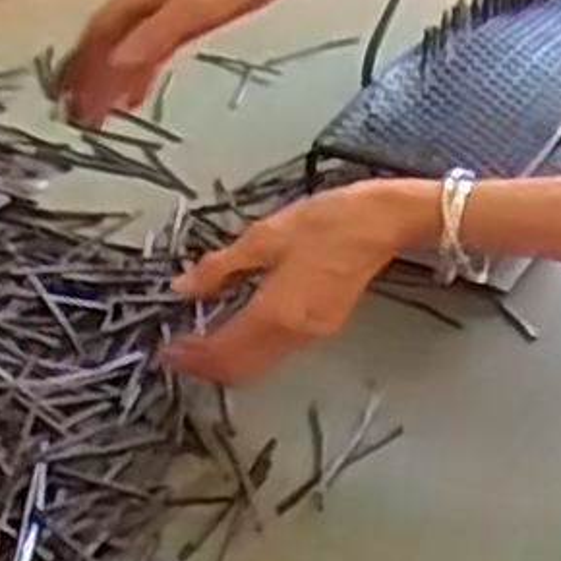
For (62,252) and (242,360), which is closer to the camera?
(242,360)

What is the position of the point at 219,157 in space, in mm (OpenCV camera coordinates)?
(-47, -96, 1049)

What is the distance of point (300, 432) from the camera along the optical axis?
77.3cm

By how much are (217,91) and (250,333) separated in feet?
1.68

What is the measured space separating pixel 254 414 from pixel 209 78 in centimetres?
50.2

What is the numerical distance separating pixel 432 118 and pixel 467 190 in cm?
23.6

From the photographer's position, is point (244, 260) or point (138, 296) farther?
point (138, 296)

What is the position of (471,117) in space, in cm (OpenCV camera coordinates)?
(13.7, -11.8, 96.3)

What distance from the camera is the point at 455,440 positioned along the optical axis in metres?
0.76

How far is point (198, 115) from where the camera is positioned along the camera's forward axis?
113.1cm

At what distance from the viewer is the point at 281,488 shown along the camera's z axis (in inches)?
28.43

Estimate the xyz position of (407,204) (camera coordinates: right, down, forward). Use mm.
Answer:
(68, -41, 718)

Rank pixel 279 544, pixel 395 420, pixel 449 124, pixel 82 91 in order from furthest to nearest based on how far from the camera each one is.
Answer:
pixel 449 124 > pixel 82 91 > pixel 395 420 > pixel 279 544

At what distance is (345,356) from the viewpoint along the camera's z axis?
818 millimetres

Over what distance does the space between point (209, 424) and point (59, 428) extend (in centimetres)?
8.7

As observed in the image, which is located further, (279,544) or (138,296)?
(138,296)

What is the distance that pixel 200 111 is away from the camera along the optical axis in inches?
44.91

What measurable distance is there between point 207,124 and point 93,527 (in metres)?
0.50

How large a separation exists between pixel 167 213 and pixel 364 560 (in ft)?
1.22

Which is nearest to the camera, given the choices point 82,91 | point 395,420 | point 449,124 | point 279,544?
point 279,544

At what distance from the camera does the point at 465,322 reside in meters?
0.85

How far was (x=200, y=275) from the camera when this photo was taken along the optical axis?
0.73 m

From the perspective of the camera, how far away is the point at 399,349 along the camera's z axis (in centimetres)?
83.0
